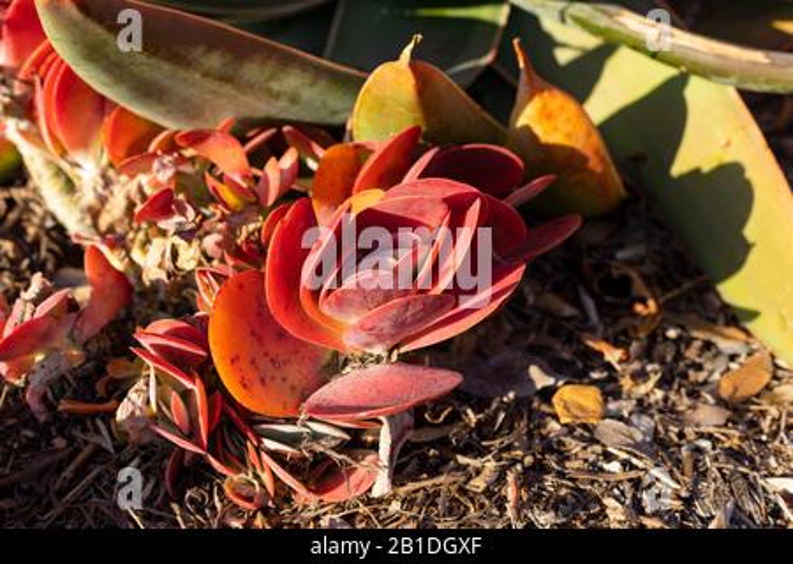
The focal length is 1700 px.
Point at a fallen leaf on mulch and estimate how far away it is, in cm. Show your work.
Location: (508, 376)
Endpoints: (464, 379), (559, 376)
Span in the image = sqrt((559 - 464)^2 + (379 - 376)^2) = 95 px
Physical span ≈ 5.3 cm
Depth = focal length * physical span / span in the image = 1700 * 5.3 / 95 = 94.8 cm
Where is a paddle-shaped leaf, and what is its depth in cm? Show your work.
Location: (379, 392)
Endpoints: (305, 406), (460, 376)
Span in the image = sqrt((460 - 305)^2 + (406 - 376)^2) = 158 px
Physical span ≈ 7.9 cm
Depth = focal length * physical span / span in the image = 1700 * 7.9 / 158 = 85.0 cm
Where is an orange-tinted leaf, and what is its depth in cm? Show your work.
Location: (291, 277)
Endpoints: (291, 207), (303, 339)
Span in the image = sqrt((303 - 291)^2 + (339 - 207)^2) = 133 px
Physical span ≈ 6.7 cm
Depth = focal length * physical span / span in the image = 1700 * 6.7 / 133 = 85.6 cm
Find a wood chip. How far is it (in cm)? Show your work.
Location: (707, 416)
Endpoints: (684, 416), (728, 415)
Span in the image = sqrt((728 - 684)^2 + (416 - 415)^2) = 44 px
Physical span ≈ 2.4 cm
Depth = focal length * physical span / span in the image = 1700 * 2.4 / 44 = 92.7 cm
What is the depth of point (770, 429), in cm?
93.3
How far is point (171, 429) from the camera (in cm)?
88.9
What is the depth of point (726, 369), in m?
0.963
